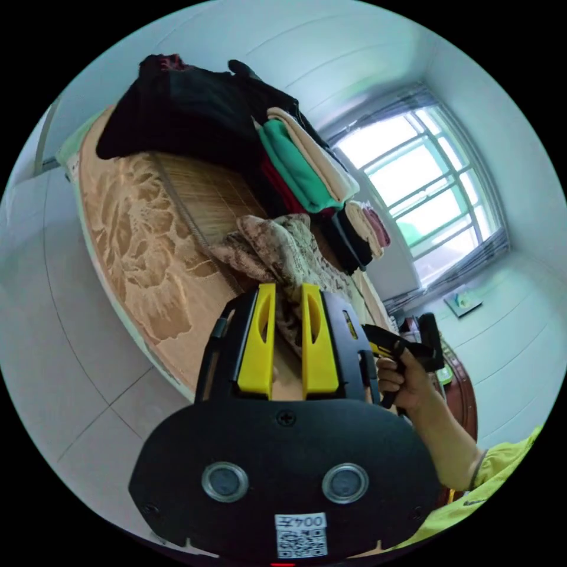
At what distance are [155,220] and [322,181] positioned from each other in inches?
14.60

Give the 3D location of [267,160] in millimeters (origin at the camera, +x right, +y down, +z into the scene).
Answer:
(-52, -342, 365)

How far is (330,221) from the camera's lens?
772mm

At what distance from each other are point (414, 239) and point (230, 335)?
2.950m

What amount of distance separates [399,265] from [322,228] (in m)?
2.116

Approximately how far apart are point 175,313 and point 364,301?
990mm

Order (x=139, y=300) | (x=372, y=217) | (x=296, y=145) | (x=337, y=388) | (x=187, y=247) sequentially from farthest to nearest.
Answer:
(x=372, y=217) → (x=296, y=145) → (x=187, y=247) → (x=139, y=300) → (x=337, y=388)

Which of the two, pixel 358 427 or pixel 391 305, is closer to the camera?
pixel 358 427

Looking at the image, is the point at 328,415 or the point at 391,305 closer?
the point at 328,415

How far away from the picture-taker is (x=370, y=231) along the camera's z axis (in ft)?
2.262

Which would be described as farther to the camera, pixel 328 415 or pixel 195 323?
pixel 195 323

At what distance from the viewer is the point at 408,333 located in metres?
1.858

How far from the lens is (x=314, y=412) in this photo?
47 mm

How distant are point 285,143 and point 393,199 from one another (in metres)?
2.514

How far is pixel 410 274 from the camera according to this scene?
2.234 metres

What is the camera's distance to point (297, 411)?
0.047 meters

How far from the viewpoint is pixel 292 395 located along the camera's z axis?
0.218 m

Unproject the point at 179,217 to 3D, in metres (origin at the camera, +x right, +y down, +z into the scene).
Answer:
(-0.151, -0.100, 0.193)

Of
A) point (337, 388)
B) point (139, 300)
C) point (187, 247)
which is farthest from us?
point (187, 247)

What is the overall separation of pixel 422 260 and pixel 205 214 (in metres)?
3.024

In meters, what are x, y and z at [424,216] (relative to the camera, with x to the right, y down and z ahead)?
(2.097, -1.107, 1.879)

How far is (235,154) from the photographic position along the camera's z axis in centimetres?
32.6

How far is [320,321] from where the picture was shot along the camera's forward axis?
9.0 centimetres
